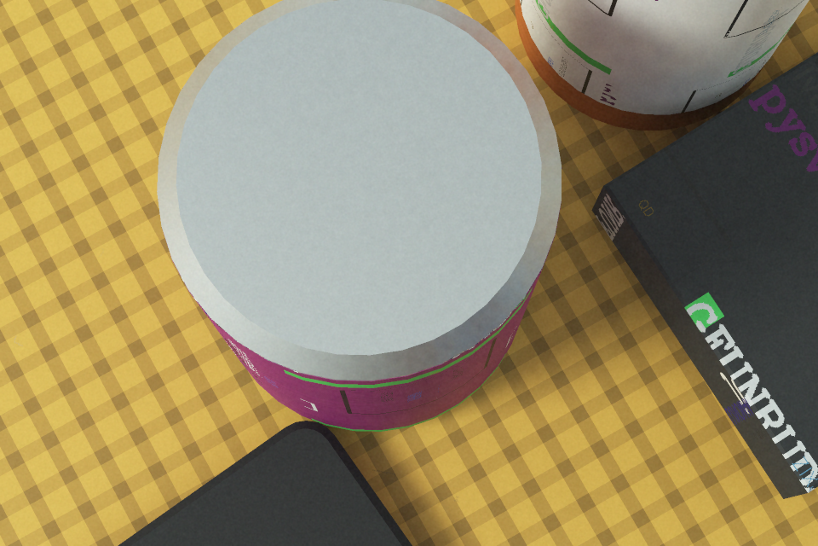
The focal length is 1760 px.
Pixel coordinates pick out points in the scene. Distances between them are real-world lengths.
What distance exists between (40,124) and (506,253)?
0.536ft

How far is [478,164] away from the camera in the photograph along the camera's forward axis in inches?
12.49

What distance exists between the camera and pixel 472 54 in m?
0.32

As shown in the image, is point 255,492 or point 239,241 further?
point 255,492

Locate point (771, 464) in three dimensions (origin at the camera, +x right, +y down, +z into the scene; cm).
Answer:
(8.4, 4.4, 40.6)

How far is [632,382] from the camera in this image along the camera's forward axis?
421 mm

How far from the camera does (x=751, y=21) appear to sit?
1.160 feet

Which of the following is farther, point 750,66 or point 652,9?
point 750,66

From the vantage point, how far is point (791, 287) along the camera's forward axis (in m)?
0.40

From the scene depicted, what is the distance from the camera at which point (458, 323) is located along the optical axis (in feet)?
1.02

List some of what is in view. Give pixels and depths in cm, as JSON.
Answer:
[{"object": "can", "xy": [361, 204], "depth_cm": 31.6}]

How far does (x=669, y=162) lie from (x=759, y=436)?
0.07 meters

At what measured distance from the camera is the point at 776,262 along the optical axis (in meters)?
0.40

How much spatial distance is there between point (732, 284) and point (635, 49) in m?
0.06

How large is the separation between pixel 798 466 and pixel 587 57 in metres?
0.10

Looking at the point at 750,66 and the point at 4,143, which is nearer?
the point at 750,66

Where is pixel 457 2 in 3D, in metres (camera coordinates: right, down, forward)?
(0.012, -0.067, 0.438)

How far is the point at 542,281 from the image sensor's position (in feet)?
1.40
